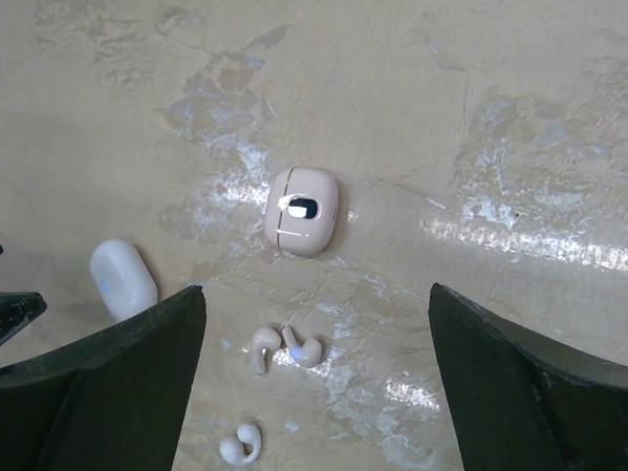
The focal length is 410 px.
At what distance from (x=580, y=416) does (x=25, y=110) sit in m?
0.473

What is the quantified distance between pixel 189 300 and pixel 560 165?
8.17 inches

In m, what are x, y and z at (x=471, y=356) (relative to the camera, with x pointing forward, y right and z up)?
(0.105, 0.041, -0.031)

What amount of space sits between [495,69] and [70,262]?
13.69 inches

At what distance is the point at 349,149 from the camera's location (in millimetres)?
269

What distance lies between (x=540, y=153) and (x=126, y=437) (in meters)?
0.236

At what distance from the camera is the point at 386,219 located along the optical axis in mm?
254

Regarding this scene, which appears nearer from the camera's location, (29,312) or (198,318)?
(198,318)

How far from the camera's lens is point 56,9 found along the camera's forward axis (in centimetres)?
39.1

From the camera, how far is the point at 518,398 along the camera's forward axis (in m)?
0.080

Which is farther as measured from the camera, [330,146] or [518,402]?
[330,146]

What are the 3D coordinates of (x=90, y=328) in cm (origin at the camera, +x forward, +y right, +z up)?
(32.6, -17.8, -7.4)

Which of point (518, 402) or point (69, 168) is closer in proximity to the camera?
point (518, 402)

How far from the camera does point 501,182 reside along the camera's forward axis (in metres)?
0.234

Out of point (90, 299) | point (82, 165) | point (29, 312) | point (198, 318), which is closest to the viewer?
point (198, 318)

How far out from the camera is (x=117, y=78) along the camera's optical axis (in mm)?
351

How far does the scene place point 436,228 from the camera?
24.3 centimetres

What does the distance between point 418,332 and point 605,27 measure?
0.198 m

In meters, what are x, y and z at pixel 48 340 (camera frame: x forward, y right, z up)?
(0.341, -0.221, -0.087)

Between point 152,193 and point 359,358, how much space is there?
0.656ft

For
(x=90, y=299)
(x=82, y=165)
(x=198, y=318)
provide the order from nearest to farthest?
(x=198, y=318), (x=90, y=299), (x=82, y=165)

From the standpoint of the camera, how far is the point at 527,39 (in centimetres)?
23.9

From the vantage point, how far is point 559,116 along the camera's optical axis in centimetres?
22.8
